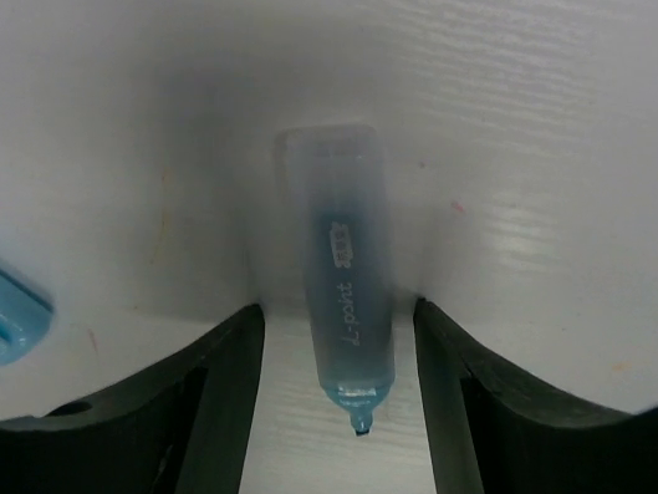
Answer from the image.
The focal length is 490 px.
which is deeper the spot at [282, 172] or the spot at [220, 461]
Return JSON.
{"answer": "spot at [282, 172]"}
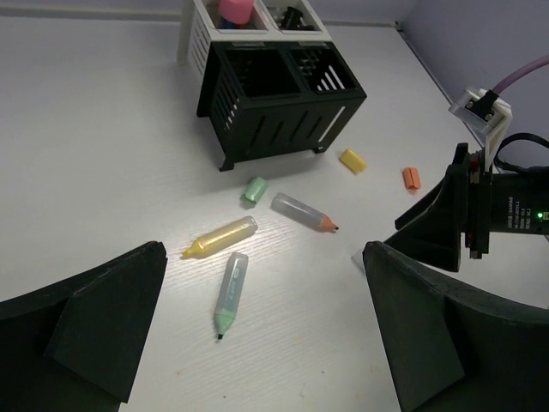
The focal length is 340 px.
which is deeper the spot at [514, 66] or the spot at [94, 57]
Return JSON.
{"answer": "spot at [514, 66]"}
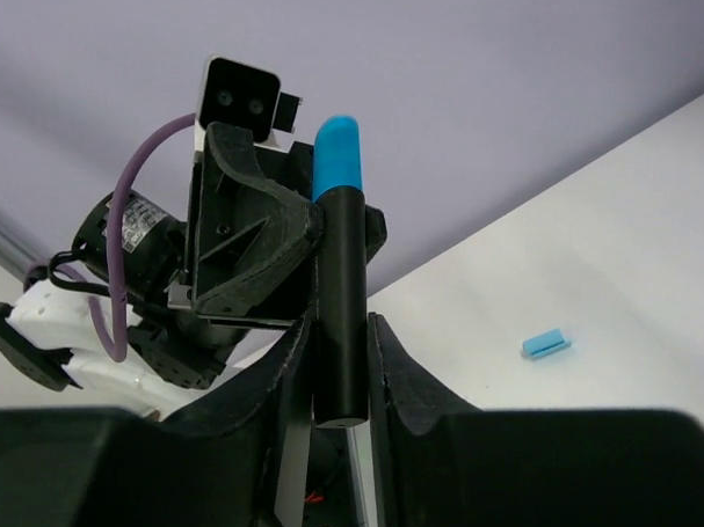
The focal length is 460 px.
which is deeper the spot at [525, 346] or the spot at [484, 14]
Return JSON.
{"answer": "spot at [484, 14]"}
